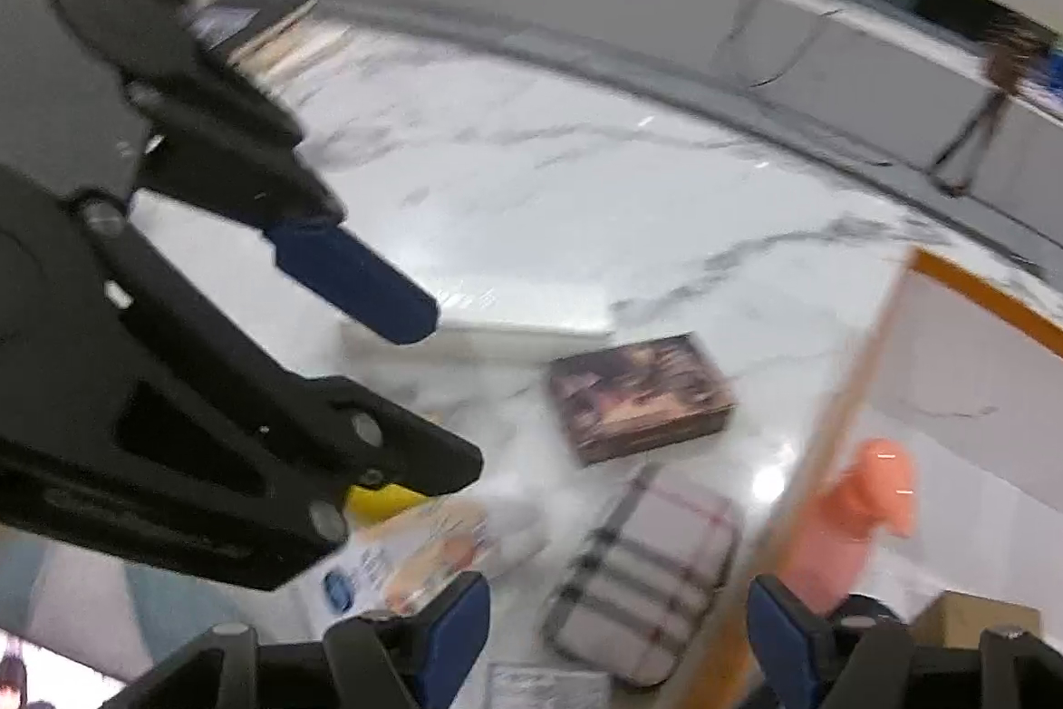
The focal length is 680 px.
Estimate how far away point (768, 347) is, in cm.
42.6
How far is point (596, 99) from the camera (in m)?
0.621
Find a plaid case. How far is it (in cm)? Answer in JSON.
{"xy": [633, 599], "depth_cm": 28.3}
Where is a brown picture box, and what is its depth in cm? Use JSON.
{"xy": [643, 394], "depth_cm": 35.2}
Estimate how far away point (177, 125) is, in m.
0.103
